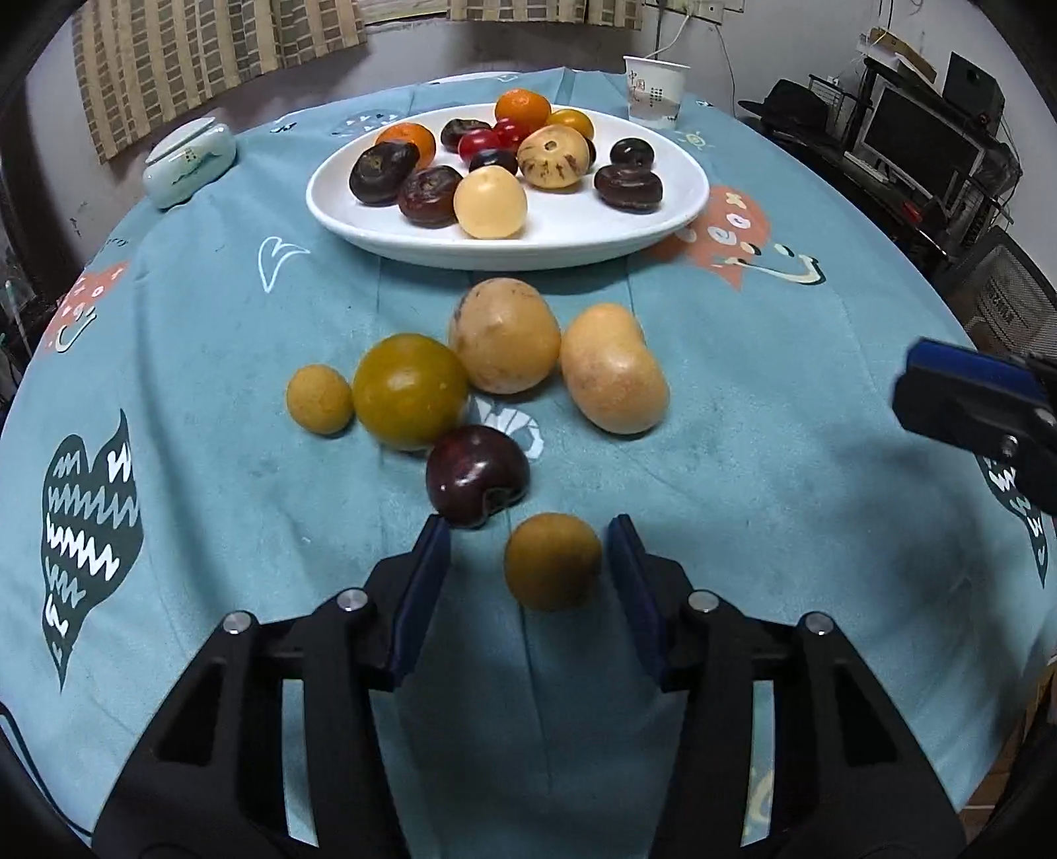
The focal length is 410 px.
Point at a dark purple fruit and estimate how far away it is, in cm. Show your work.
Position in the image: (475, 469)
Opposite edges: (431, 501), (517, 444)
Size in pixels = √((517 - 431)² + (501 - 444)²) = 103 px
Actual size ≈ 3.1 cm
Depth = focal length × actual size / size in pixels = 410 × 3.1 / 103 = 12.3 cm
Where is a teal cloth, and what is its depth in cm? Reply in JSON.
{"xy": [530, 738], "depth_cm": 8.8}
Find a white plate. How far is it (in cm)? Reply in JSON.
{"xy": [596, 240], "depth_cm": 15.3}
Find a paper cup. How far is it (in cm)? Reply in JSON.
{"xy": [655, 82], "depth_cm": 28.9}
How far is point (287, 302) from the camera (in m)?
0.179
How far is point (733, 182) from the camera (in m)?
0.264
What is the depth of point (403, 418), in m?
0.117
